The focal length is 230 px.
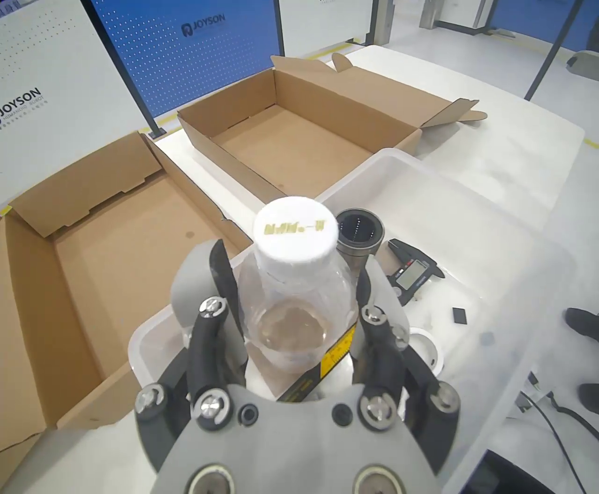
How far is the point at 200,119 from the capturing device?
15.21 inches

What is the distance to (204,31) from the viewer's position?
1687 millimetres

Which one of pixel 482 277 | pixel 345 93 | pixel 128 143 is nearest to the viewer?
pixel 482 277

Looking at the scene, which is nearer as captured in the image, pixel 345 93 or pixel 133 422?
pixel 133 422

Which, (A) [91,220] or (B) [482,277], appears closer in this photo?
(B) [482,277]

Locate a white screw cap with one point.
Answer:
(296,231)

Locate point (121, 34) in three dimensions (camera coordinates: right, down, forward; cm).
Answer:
(-120.9, -155.0, 139.1)

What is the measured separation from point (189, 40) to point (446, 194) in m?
2.42

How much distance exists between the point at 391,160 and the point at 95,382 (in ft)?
1.24

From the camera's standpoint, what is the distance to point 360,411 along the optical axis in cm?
5.8

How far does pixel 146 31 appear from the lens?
1.47 m

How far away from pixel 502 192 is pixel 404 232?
0.18 metres

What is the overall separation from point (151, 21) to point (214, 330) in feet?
7.90

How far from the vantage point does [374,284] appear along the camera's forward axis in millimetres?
108

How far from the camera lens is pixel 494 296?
244 mm

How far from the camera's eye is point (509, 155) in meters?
0.36

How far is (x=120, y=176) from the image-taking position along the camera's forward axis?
13.45 inches

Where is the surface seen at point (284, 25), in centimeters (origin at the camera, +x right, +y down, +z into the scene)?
(-10.3, -221.4, 200.5)
